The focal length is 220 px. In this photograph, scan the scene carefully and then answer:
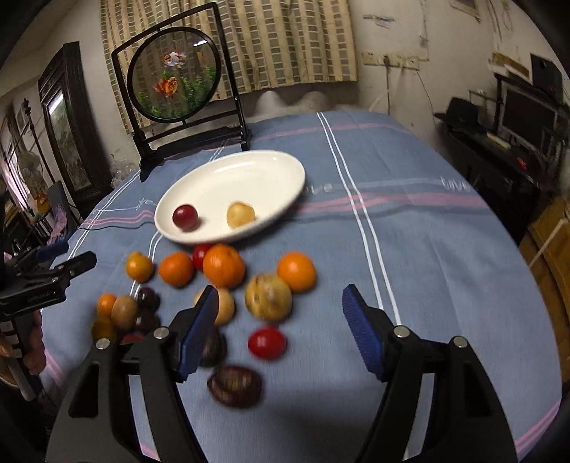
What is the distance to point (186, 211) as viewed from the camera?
29.0 centimetres

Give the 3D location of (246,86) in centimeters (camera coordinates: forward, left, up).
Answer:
(90.8, 17.9, 73.3)

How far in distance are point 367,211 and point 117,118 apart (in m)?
1.71

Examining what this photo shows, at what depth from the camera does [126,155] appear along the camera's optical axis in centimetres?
127.3

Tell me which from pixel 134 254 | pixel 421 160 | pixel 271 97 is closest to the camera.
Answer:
pixel 134 254

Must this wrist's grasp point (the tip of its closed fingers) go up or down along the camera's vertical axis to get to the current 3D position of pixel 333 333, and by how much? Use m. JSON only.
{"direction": "down", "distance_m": 0.052}

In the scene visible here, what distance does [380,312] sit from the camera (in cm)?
8.6

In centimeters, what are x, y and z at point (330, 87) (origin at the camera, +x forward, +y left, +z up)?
(96.3, -25.7, 77.1)

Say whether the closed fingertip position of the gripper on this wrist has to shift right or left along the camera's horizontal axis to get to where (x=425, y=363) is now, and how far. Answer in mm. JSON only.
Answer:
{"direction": "right", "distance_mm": 52}

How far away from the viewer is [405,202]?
26.3 cm

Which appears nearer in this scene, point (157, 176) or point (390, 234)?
point (390, 234)

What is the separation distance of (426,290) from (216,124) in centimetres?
129.8

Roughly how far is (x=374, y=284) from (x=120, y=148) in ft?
5.95

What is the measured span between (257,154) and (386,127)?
34.9 centimetres

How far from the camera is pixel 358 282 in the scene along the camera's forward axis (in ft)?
0.68

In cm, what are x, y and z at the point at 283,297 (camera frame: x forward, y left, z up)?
(17.6, -0.1, -5.4)

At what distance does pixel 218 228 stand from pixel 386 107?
3.785ft

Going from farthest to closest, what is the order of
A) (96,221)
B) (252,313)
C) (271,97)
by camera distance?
(271,97)
(96,221)
(252,313)

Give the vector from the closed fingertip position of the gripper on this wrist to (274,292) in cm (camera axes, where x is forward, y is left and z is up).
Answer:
(4.8, 0.7, -1.3)

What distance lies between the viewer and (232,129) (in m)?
0.56

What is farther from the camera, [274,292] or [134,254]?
[134,254]

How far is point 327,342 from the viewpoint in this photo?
169mm

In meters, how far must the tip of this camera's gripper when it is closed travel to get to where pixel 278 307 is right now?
0.05

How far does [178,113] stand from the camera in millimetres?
514

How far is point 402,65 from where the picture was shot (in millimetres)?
798

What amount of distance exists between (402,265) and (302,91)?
1.12 meters

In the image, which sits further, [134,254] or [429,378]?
[134,254]
